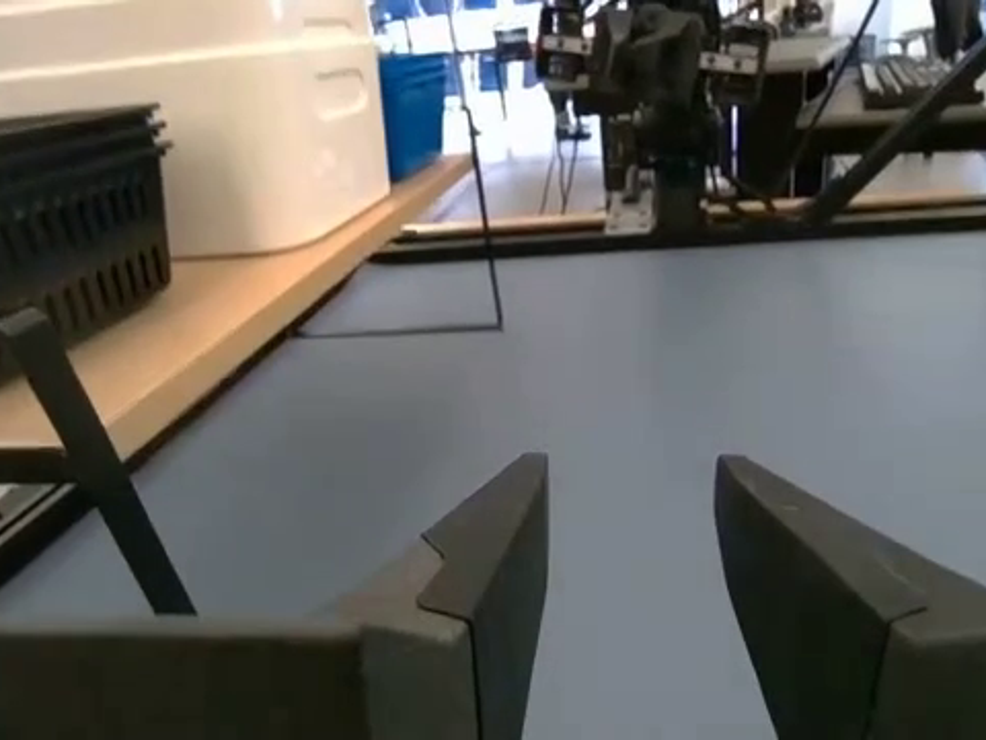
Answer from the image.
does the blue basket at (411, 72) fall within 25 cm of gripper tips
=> No
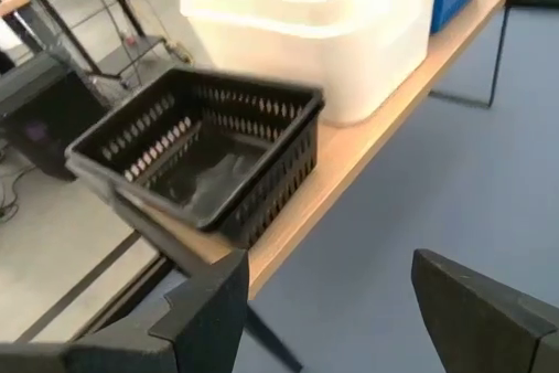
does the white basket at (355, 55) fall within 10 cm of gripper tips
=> No
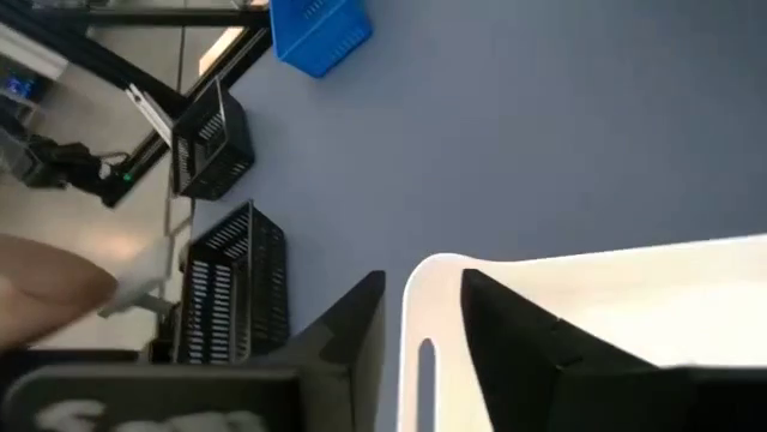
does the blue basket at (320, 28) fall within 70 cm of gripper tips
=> Yes
